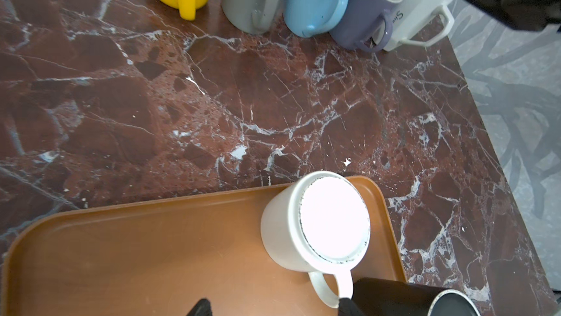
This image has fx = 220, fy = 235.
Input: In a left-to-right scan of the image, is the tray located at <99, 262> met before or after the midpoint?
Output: before
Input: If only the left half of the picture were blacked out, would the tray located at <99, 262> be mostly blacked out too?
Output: yes
